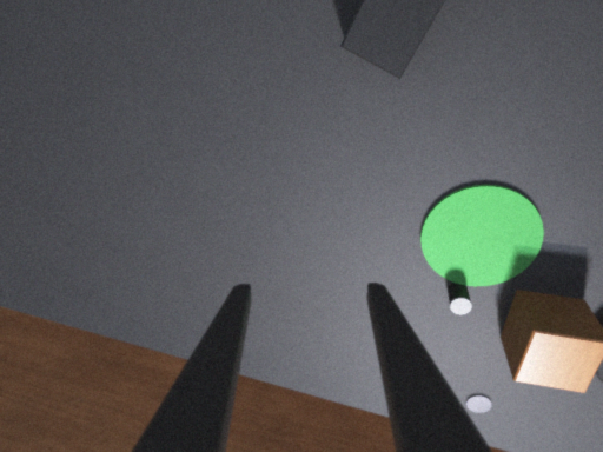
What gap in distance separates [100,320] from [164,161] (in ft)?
0.713

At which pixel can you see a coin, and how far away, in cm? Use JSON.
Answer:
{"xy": [478, 403], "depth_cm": 42.3}

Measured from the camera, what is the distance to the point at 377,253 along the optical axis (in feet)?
1.212

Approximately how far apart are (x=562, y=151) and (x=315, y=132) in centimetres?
17.6

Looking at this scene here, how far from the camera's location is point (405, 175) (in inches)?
13.11

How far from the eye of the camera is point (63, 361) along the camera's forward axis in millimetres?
834

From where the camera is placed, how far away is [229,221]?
1.256ft

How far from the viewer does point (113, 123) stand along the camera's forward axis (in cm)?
35.9

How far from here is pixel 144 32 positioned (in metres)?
0.320

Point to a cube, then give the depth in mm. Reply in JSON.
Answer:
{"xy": [552, 340], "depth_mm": 315}

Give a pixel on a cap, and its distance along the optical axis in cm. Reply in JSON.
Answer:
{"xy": [459, 298], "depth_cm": 34.7}

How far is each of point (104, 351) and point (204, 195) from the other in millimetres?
651

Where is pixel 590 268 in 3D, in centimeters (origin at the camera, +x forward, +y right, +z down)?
(34.0, 22.7, 3.4)

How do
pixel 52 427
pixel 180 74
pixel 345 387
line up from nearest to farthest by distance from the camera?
1. pixel 180 74
2. pixel 345 387
3. pixel 52 427

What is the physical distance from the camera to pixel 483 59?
0.286 meters

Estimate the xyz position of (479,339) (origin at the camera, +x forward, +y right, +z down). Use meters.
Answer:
(0.391, 0.161, 0.103)

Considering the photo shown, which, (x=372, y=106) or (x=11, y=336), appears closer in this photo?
(x=372, y=106)

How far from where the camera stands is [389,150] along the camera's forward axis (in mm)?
326

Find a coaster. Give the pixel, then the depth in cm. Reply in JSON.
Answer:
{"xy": [482, 234], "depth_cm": 33.9}

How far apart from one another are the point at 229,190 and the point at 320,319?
0.152m

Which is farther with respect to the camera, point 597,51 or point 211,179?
point 211,179
